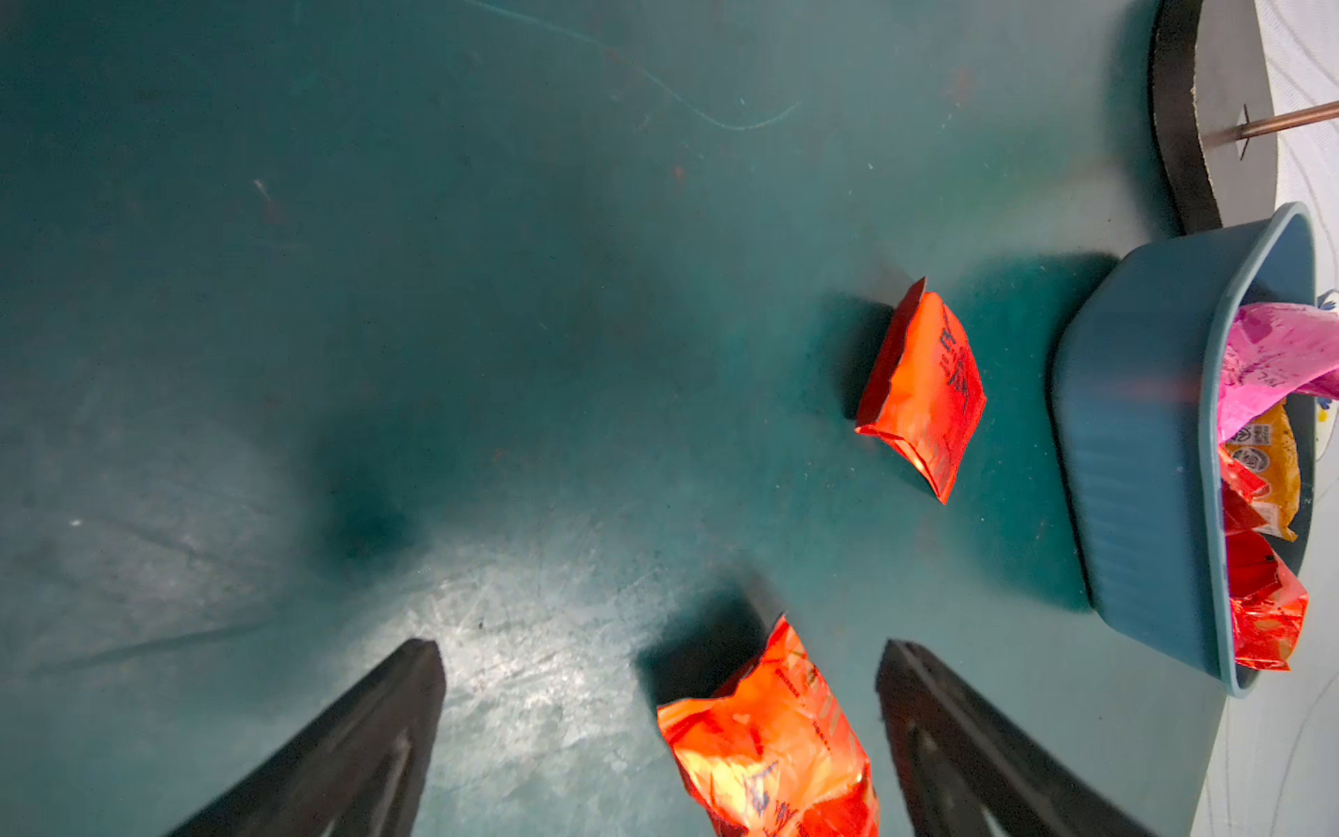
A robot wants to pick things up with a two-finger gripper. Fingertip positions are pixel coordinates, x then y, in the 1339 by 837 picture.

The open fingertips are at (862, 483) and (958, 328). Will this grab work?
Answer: Yes

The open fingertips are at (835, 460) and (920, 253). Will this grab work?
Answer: Yes

